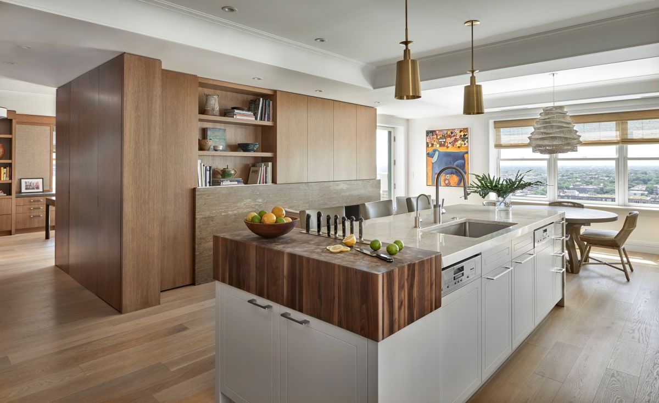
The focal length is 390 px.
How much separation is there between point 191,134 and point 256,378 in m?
3.00

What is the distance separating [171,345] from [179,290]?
1.38 m

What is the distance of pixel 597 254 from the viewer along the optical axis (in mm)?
5969

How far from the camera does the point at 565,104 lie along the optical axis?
6441 mm

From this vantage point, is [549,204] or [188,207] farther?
[549,204]

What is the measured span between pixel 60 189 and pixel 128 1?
123 inches

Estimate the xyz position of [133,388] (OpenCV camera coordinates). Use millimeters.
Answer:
(-1149, 1096, 2295)

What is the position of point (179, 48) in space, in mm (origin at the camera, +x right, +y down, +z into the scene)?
(-1258, -1284, 3297)

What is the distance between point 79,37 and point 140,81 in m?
0.55

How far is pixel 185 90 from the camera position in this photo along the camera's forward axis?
4.12 m

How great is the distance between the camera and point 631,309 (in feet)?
11.8

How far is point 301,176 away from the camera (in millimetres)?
5309

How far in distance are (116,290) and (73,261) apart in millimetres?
1408

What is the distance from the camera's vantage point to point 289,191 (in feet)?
16.8

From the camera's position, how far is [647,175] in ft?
19.8

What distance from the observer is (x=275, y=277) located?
178 cm

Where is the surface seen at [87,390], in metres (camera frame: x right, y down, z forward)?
(-1.41, 1.10, 2.28)

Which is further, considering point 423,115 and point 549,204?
point 423,115

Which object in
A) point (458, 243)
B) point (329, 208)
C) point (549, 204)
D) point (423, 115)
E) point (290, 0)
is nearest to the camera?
point (458, 243)

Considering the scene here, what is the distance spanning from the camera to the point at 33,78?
4.39m

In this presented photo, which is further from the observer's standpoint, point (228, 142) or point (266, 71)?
point (228, 142)

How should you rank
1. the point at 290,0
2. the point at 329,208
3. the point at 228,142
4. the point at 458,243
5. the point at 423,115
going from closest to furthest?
the point at 458,243, the point at 290,0, the point at 329,208, the point at 228,142, the point at 423,115

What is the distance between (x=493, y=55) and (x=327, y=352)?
3664 millimetres
